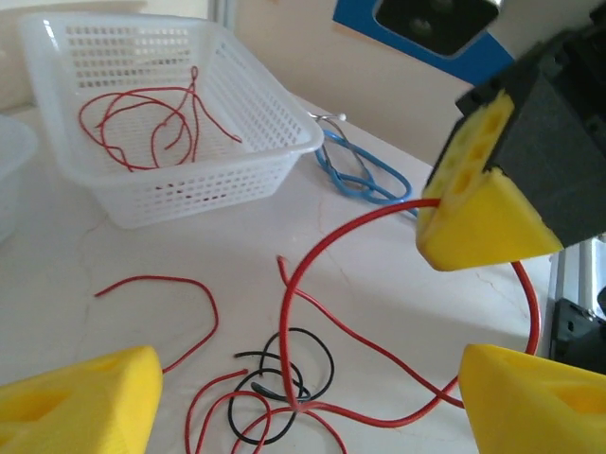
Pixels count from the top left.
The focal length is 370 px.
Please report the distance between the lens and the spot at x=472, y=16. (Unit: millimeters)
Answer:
approximately 140 mm
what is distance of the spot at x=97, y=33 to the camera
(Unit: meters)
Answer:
approximately 0.507 m
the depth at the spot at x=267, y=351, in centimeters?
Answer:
approximately 34.2 cm
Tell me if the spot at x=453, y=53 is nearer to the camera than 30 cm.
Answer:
yes
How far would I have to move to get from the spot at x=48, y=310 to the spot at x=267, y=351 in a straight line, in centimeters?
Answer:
approximately 19.4 cm
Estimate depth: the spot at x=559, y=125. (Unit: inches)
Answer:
approximately 4.6 in
